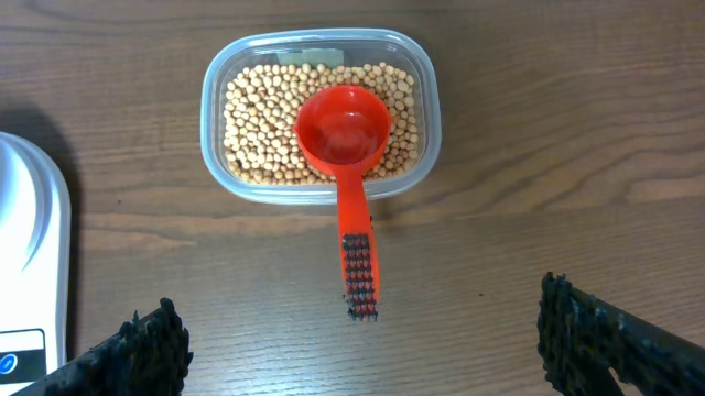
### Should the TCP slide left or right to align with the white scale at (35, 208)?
left

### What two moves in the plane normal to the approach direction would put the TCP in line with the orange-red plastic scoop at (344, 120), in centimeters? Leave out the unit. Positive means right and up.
-0.5, +1.1

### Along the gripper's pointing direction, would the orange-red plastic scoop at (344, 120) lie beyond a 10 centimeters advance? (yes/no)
Yes

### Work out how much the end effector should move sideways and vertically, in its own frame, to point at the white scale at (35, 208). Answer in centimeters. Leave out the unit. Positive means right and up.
-23.7, -4.8

